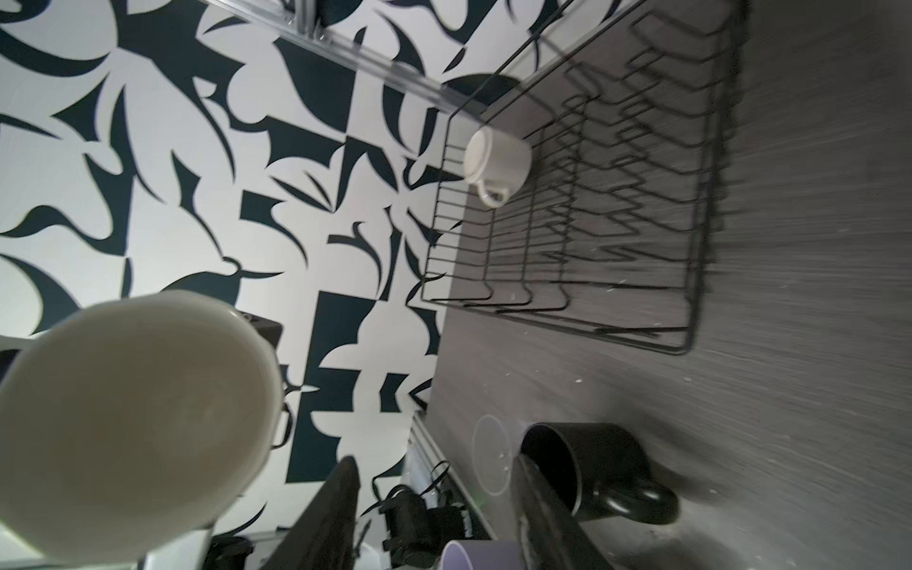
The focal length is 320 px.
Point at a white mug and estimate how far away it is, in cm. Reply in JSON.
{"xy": [496, 157], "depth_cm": 47.8}
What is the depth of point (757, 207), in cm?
26.5
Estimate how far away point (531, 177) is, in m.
0.541
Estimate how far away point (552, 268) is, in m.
0.462
